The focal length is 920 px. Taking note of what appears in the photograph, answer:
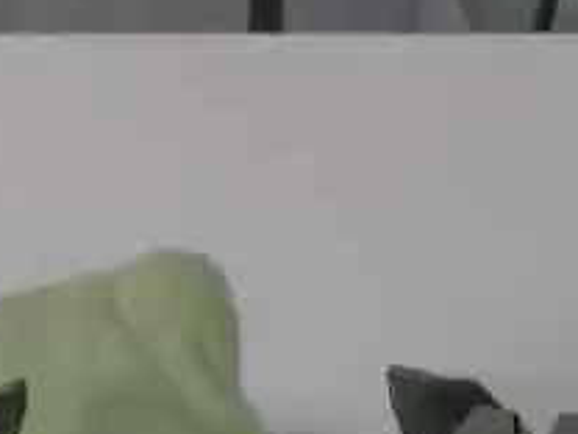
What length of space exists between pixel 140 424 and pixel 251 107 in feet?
0.536

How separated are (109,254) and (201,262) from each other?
0.031 metres

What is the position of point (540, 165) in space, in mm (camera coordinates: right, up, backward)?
(90, 19, -344)

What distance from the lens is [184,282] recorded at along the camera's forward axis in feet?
0.933

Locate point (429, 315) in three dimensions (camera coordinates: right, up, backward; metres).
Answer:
(0.041, -0.029, -0.281)

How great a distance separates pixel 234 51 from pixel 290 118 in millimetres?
58

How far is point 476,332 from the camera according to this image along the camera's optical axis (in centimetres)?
27.7

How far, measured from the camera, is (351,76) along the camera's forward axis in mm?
392

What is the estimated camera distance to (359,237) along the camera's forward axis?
0.309 m

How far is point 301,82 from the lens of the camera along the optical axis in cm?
38.7

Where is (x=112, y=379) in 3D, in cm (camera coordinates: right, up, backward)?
(-5.0, -4.5, -25.4)

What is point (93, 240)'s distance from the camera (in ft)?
0.991

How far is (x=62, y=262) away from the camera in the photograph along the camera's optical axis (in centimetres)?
29.2

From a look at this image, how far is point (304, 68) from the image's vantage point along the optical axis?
1.298ft

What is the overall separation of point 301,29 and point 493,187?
4.772 ft

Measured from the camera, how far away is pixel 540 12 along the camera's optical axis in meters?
0.973
